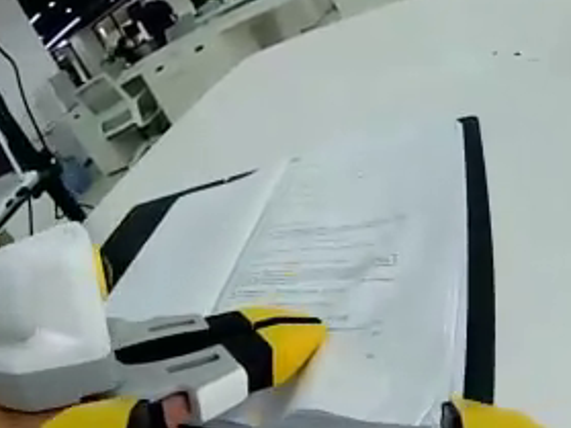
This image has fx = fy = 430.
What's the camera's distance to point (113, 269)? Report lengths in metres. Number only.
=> 0.493
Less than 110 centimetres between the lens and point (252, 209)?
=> Yes.
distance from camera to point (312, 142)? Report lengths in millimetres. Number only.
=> 507
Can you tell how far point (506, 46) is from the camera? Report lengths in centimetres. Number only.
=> 48.4
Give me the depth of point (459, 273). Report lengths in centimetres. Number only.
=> 24.4
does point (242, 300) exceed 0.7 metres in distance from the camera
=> No.
